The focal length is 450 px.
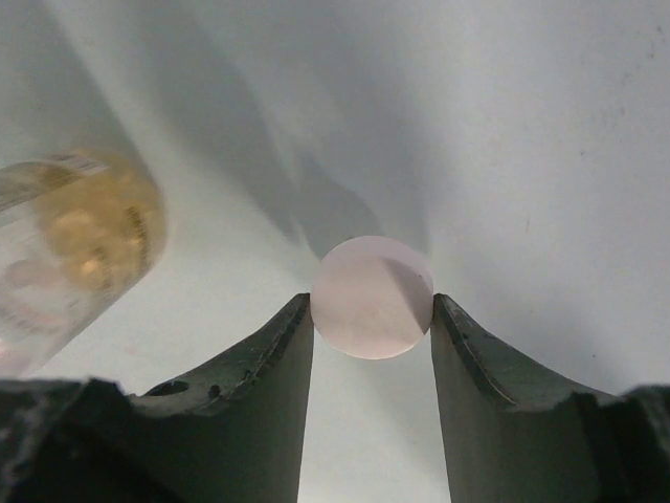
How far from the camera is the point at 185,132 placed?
0.15 metres

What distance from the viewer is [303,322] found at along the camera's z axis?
12.5cm

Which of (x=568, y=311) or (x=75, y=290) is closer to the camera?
(x=75, y=290)

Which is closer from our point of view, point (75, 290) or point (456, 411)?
point (456, 411)

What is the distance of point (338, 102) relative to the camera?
141mm

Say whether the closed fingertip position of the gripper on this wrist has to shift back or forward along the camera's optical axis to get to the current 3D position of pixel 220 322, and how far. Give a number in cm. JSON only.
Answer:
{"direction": "forward", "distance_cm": 3.6}

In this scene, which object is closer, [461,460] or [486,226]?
[461,460]

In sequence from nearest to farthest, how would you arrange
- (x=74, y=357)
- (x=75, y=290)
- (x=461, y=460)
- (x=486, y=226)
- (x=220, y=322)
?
(x=461, y=460)
(x=75, y=290)
(x=486, y=226)
(x=220, y=322)
(x=74, y=357)

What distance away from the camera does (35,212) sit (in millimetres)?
121

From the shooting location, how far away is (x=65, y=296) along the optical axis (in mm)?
122

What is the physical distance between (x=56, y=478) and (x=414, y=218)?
0.428 feet

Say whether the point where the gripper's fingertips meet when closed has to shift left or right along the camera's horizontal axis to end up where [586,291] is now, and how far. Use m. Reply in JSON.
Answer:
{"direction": "right", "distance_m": 0.076}

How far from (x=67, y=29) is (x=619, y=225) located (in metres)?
0.19

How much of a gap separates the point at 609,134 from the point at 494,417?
0.11m

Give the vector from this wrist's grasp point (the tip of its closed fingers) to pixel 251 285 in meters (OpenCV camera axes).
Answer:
(-0.044, -0.005, 0.026)

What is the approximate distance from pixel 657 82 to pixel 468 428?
0.11 metres

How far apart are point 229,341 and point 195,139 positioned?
3.19 inches

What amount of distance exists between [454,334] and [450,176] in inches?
2.37

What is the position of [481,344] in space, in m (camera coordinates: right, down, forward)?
(0.033, 0.021, 0.097)

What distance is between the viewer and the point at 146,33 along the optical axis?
14.2 cm

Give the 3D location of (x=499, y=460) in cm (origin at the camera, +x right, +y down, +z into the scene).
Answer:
(2.4, 3.0, 6.2)

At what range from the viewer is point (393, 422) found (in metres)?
0.19

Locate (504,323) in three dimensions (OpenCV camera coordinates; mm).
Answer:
(63, 27, 163)

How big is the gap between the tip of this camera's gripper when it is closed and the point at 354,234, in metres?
0.03

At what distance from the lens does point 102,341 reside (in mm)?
199

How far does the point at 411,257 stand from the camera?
13.8 centimetres

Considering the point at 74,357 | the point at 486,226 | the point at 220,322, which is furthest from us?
the point at 74,357
